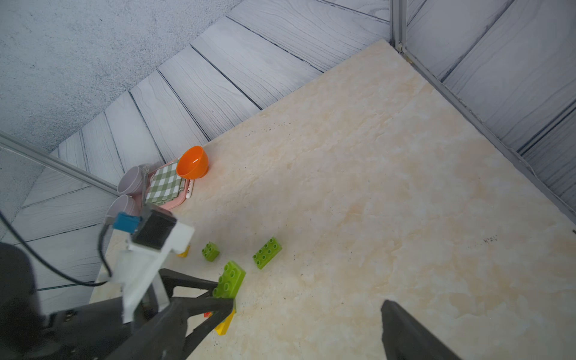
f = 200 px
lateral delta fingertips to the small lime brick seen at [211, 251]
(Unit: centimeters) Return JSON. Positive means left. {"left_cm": 17.8}
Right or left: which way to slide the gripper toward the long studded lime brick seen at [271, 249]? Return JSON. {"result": "left"}
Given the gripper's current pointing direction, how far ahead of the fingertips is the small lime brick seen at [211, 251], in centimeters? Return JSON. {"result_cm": 30.8}
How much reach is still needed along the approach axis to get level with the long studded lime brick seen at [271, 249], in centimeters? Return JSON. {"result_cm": 26.1}
